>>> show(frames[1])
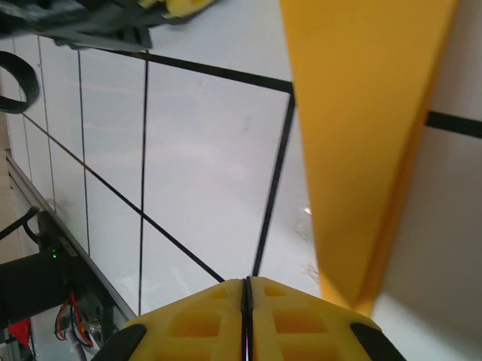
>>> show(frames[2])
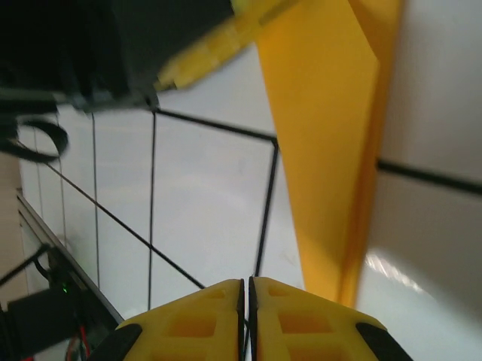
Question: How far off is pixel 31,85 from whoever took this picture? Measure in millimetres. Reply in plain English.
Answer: Pixel 31,85 sits 81 millimeters from the camera.

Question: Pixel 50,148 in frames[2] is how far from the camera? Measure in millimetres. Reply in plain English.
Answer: In camera coordinates, pixel 50,148 in frames[2] has a depth of 367 millimeters.

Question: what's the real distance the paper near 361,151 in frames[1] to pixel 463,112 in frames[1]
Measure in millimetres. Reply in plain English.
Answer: Straight-line distance, the paper near 361,151 in frames[1] to pixel 463,112 in frames[1]: 27 millimeters.

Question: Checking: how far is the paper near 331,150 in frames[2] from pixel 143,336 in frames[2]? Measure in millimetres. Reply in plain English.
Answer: The actual distance between the paper near 331,150 in frames[2] and pixel 143,336 in frames[2] is close to 87 millimeters.

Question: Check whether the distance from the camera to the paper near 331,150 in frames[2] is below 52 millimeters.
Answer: No.

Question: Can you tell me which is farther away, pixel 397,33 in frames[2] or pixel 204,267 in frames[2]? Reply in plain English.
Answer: Between pixel 397,33 in frames[2] and pixel 204,267 in frames[2], the object deeper in the scene is pixel 204,267 in frames[2].

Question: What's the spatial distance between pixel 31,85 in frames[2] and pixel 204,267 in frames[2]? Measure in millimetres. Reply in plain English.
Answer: The distance of pixel 31,85 in frames[2] from pixel 204,267 in frames[2] is about 131 millimeters.

